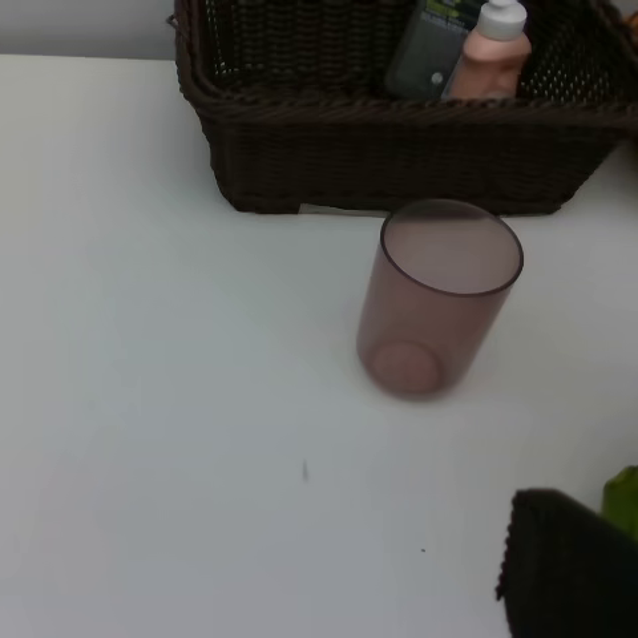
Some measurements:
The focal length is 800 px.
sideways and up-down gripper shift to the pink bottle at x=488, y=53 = Right: 0.162 m; up: 0.033 m.
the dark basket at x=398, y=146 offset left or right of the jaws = Right: 0.105 m.
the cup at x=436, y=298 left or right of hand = Right.
